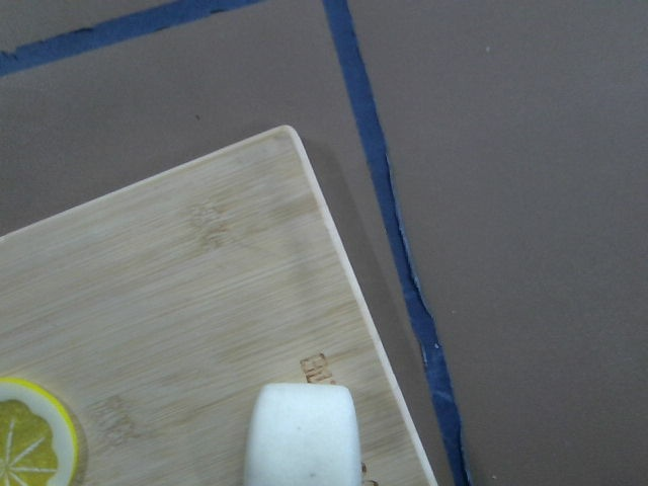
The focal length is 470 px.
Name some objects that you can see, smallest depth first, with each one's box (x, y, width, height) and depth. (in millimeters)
yellow lemon slice: [0, 378, 78, 108], 181 mm
wooden cutting board: [0, 128, 436, 358], 183 mm

